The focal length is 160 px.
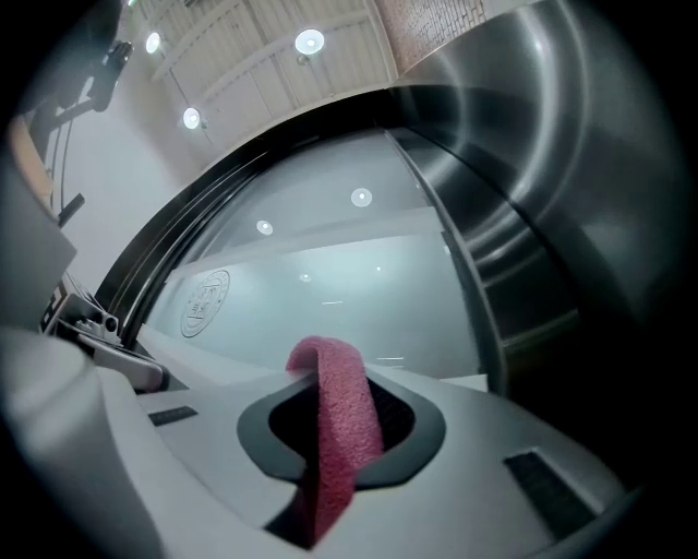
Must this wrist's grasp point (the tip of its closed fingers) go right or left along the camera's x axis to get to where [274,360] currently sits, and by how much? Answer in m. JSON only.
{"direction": "left", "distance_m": 0.057}

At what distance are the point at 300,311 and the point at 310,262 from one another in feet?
0.202

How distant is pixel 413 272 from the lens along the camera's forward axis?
13.8cm

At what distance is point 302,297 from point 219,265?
225 mm

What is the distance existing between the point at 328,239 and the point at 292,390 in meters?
0.168

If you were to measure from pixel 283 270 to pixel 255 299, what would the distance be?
48 mm

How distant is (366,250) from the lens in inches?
6.72

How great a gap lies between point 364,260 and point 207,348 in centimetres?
21.2

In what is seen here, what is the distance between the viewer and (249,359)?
13.3cm

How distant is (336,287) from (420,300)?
0.245ft

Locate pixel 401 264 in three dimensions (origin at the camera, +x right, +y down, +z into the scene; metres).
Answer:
(0.049, -0.013, 0.147)

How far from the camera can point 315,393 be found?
0.073 m

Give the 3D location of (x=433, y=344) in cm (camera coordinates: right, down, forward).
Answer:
(5.7, 4.4, 10.0)

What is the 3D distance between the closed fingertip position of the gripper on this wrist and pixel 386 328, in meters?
0.040

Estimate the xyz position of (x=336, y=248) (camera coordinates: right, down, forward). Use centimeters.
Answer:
(-1.4, -3.5, 18.7)

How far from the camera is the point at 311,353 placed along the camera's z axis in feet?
0.309

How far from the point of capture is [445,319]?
0.349 ft

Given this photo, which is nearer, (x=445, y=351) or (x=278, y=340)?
(x=445, y=351)

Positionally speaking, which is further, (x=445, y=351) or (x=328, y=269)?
(x=328, y=269)

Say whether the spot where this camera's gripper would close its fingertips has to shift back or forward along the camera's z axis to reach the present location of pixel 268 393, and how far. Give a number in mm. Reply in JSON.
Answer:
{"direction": "back", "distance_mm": 46}

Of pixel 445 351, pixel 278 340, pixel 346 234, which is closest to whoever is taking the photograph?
pixel 445 351

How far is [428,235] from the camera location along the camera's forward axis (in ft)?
0.520

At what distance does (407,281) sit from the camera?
135mm

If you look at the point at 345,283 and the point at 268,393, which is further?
the point at 345,283

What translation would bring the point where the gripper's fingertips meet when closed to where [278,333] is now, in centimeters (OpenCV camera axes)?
(-5.8, -0.3, 3.5)

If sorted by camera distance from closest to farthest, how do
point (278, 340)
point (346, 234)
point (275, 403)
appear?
1. point (275, 403)
2. point (278, 340)
3. point (346, 234)

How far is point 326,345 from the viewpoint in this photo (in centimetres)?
9.1
